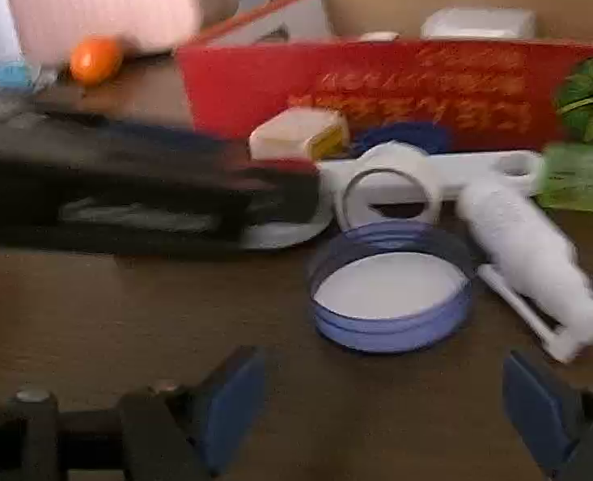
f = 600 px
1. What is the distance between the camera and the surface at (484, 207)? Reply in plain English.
The distance from the camera to the surface at (484, 207) is 24.4 centimetres.
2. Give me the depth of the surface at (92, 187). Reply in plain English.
The camera is separated from the surface at (92, 187) by 12.0 centimetres.
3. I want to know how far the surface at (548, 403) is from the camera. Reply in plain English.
The camera sees the surface at (548, 403) at a depth of 9.5 centimetres.
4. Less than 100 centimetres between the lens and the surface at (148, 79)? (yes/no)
Yes
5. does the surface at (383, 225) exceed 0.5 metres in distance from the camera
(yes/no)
No
